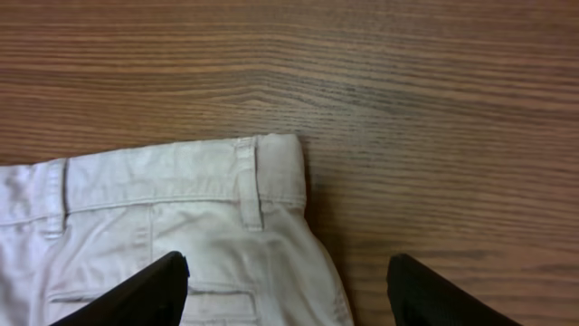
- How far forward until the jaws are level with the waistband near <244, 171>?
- I'd say 95 mm.
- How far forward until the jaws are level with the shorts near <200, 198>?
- I'd say 95 mm.
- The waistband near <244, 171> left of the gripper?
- Yes.
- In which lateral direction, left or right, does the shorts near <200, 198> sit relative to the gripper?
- Going by the photo, left.
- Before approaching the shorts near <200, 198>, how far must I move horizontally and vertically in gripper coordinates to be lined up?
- Move 58 mm to the left and 32 mm down.
